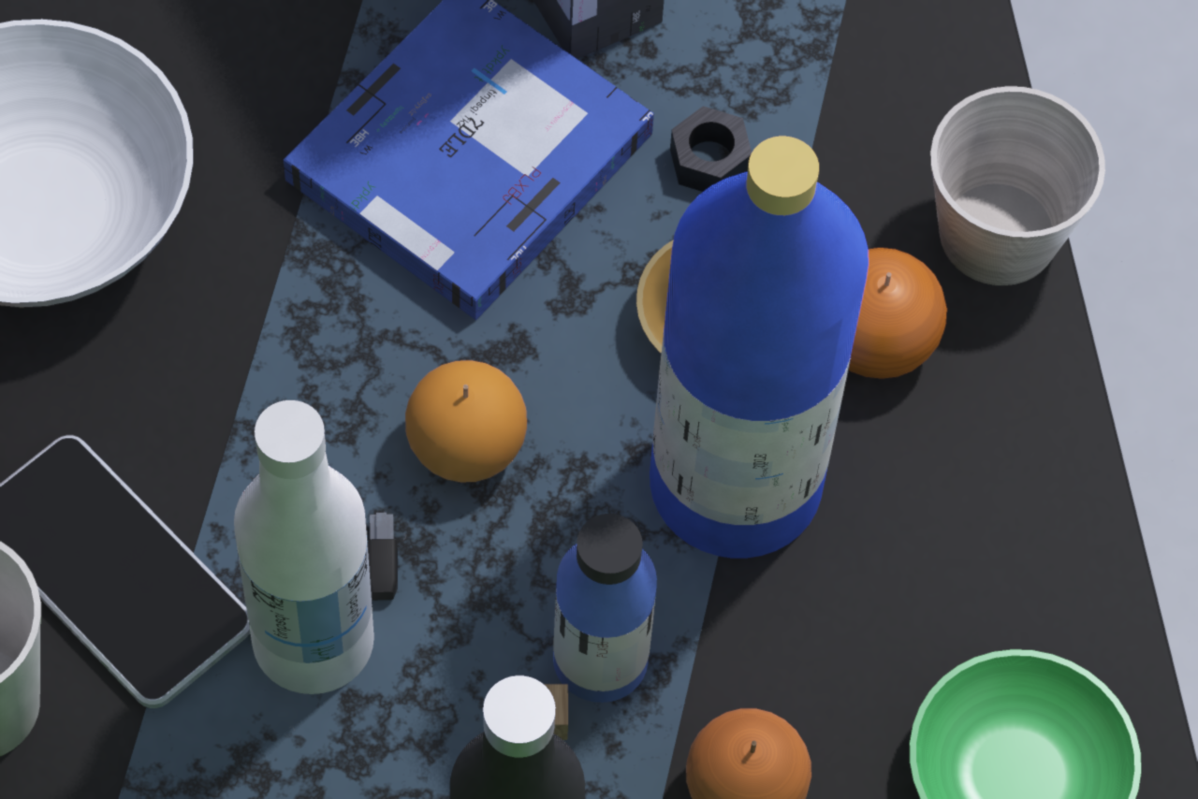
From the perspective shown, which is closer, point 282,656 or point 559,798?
point 559,798

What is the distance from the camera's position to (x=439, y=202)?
5.869ft

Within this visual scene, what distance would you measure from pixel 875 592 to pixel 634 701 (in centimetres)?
13.5

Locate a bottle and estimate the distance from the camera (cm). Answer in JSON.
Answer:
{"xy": [755, 354], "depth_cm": 153.1}

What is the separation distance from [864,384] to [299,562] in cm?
35.8

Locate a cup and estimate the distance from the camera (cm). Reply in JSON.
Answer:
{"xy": [1012, 181], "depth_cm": 182.3}

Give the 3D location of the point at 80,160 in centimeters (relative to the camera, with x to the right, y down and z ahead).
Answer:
(-27.3, -12.6, 181.6)

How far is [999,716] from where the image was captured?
1.690 metres

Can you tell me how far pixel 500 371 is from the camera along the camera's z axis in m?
1.724

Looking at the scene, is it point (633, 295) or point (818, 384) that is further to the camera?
point (633, 295)

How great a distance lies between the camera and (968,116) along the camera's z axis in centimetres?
177.4

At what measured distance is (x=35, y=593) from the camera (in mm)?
1589

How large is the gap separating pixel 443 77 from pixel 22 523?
32.7cm

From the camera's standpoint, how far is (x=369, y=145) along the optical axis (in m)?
1.803

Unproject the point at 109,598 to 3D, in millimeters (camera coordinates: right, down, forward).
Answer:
(-241, 98, 1699)

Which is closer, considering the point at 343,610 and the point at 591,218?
the point at 343,610

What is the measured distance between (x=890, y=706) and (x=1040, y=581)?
0.339ft

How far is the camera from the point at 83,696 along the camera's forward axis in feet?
5.530

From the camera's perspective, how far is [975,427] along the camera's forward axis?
1766 millimetres
